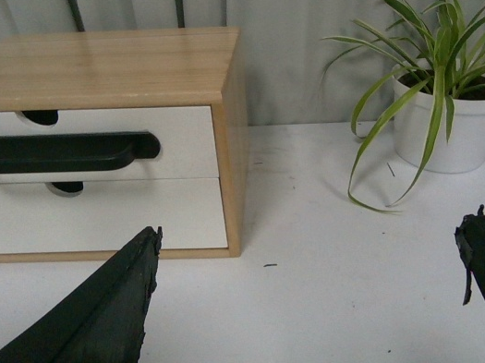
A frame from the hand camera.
The handle is located 31 centimetres from the end effector's fingertips.
